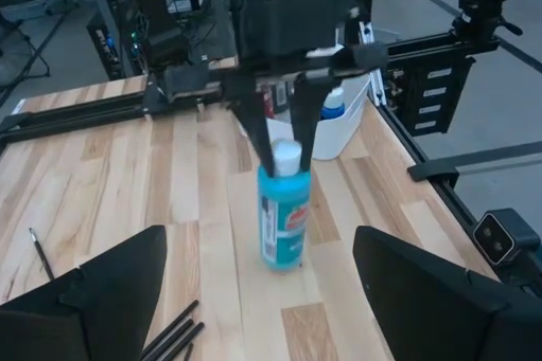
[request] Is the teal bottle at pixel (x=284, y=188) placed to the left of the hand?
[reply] No
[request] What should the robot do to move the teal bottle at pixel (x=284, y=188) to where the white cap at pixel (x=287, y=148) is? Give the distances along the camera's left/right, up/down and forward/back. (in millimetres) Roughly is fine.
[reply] Right 2 mm, up 34 mm, back 6 mm
